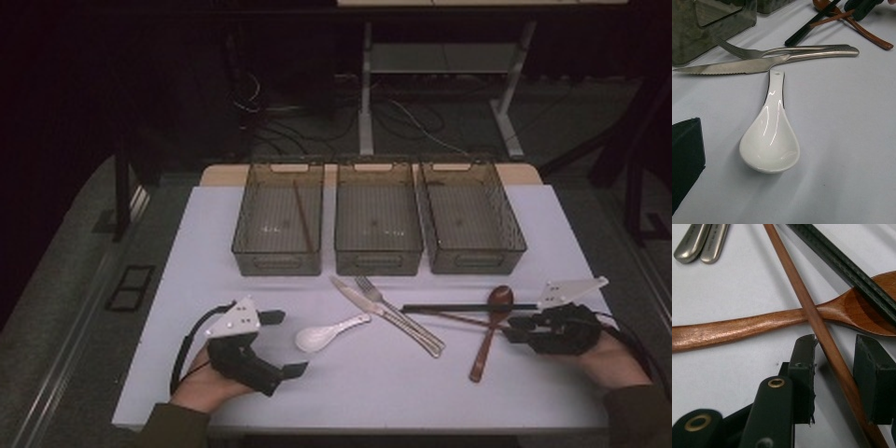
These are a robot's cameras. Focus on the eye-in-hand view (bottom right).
sensor-to-brown wooden spoon at <757, 324> distance ... 11.8 centimeters
straight-line distance the brown wooden spoon at <757, 324> to the slender brown wooden chopstick at <804, 298> ... 3.3 centimeters
depth to the slender brown wooden chopstick at <804, 298> ... 10.1 centimeters
distance camera to pixel <824, 385> ... 10.3 centimeters
pixel <893, 278> camera range ... 11.2 centimeters
